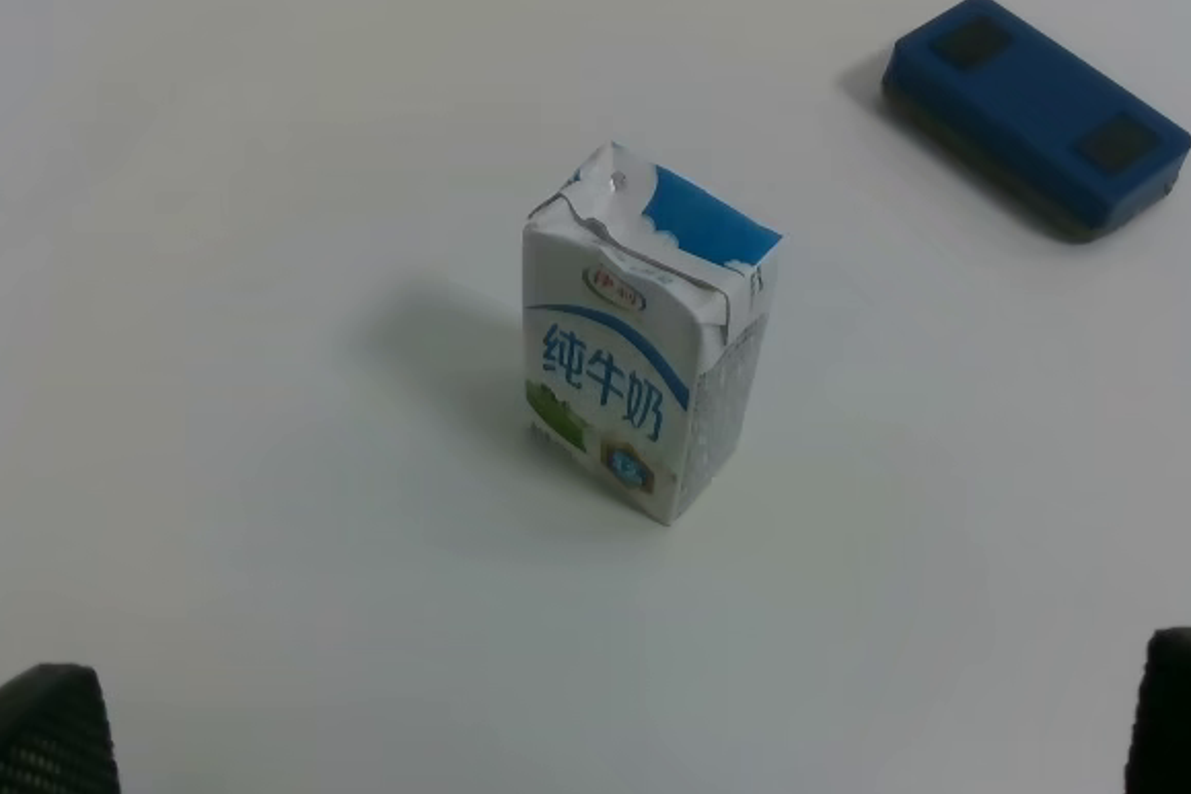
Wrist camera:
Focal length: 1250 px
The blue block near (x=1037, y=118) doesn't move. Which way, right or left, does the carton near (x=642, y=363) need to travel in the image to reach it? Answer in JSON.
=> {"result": "right"}
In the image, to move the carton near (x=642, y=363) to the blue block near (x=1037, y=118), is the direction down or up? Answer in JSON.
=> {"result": "up"}
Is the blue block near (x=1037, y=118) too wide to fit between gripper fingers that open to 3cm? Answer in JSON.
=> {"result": true}
